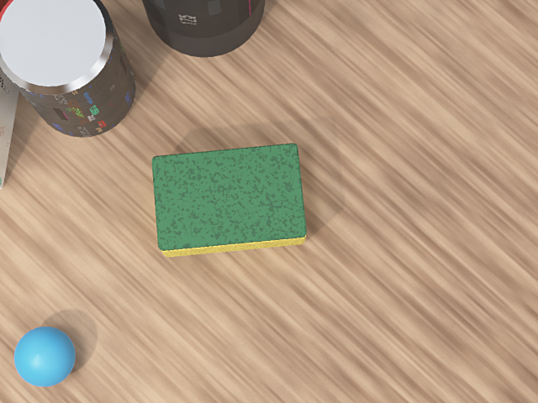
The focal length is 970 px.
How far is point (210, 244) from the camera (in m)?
0.644
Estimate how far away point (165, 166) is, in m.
0.653
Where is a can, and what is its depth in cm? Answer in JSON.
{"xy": [67, 63], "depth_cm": 59.1}
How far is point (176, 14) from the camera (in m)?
0.632
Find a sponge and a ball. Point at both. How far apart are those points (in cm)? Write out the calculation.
Sponge: pixel (229, 200), depth ≈ 64.9 cm
Ball: pixel (44, 356), depth ≈ 62.8 cm
Gap across the image ≈ 15.5 cm
Depth gap = 64.9 − 62.8 = 2.1 cm
Straight-line distance = √(gap across the image² + depth gap²) = √(15.5² + 2.1²) = 15.6 cm
